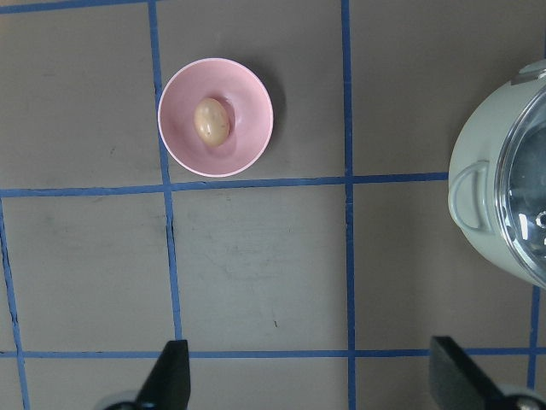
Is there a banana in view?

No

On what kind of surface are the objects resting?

A grey surface marked with a blue grid

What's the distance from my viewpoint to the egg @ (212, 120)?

~473 millimetres

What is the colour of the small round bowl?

Pink

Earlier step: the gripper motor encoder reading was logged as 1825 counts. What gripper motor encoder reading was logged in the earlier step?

1825 counts

